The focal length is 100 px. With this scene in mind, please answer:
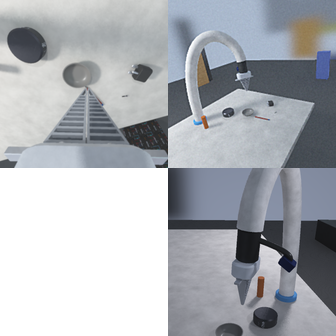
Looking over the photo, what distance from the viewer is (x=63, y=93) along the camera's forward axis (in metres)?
0.374

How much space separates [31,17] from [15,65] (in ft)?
0.498

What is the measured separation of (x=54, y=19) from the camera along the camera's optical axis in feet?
0.803

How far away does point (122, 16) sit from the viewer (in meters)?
0.233

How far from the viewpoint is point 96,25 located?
0.247 metres

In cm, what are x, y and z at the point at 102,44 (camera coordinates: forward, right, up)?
(27.1, 5.1, 10.6)

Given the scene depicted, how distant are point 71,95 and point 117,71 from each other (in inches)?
7.18

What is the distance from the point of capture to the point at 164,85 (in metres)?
0.334

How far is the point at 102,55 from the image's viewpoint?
28.7cm

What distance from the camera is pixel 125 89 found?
0.351 metres

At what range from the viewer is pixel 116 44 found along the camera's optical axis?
10.59 inches

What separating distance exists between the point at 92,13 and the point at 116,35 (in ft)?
0.254

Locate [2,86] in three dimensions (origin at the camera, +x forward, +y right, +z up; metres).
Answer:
(0.371, -0.293, -0.011)

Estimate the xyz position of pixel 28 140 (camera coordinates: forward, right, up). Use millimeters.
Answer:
(582, -312, -319)

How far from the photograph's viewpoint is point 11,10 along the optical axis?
24.0cm

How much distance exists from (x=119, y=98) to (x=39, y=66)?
298 millimetres

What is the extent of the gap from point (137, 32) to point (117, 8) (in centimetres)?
7.5
